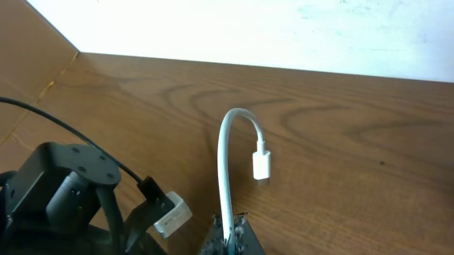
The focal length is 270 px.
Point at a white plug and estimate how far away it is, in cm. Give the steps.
Location: (179, 216)
Edge pixels: (155, 229), (183, 201)
Size in pixels = √((183 - 155)² + (229 - 201)²) = 40 px
Real size ≈ 4.0 cm
Depth = focal length × real size / size in pixels = 270 × 4.0 / 40 = 27.0 cm
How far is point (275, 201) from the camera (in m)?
0.370
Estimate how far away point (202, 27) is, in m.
0.503
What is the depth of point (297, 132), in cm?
41.1
